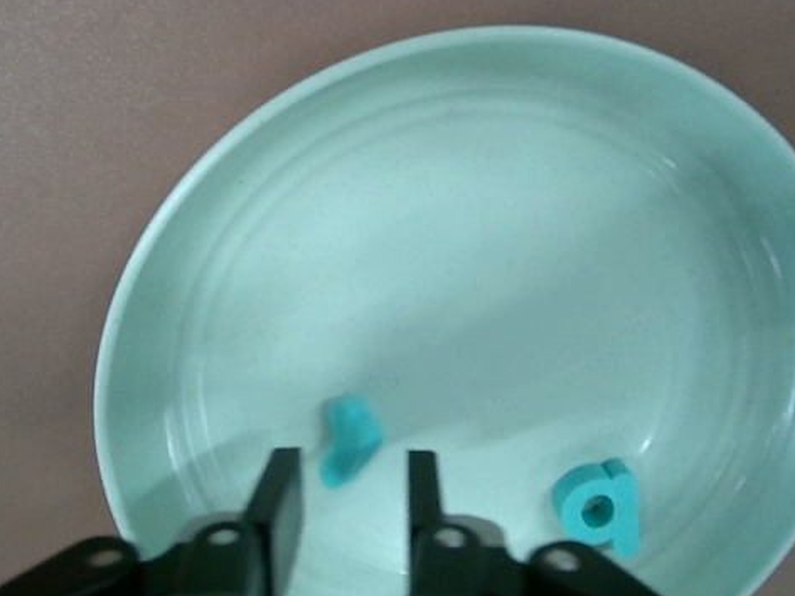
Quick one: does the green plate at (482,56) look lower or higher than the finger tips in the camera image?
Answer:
higher
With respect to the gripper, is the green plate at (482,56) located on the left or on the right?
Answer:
right
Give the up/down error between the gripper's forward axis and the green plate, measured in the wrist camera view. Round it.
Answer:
up: 11 cm
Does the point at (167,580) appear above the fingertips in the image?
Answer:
no
